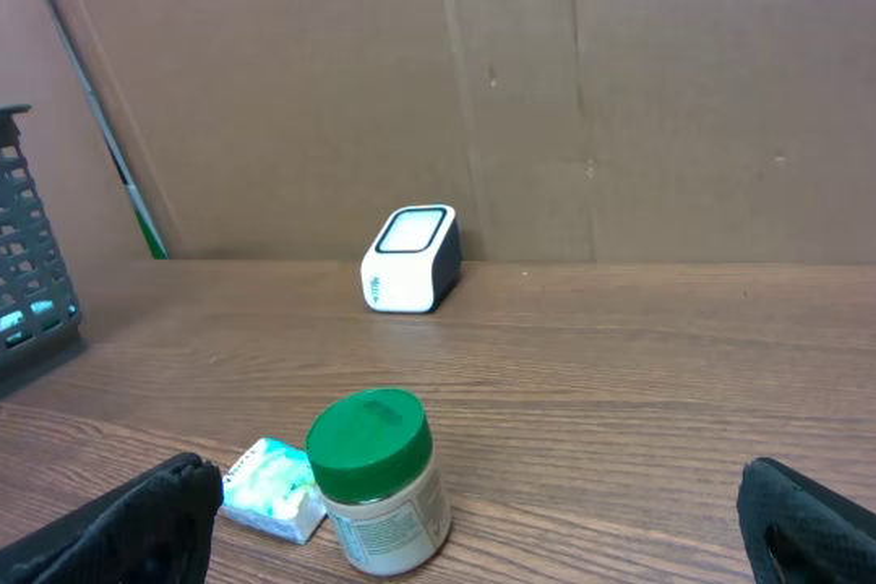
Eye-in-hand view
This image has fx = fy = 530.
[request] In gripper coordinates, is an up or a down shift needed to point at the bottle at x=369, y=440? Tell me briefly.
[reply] Go down.
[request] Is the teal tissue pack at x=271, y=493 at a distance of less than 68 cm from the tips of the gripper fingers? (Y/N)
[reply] Y
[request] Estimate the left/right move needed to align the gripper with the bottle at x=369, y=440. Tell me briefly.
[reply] Probably 6.3 cm to the left.
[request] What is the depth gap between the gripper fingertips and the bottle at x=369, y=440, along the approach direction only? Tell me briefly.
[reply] Around 14.4 cm forward.
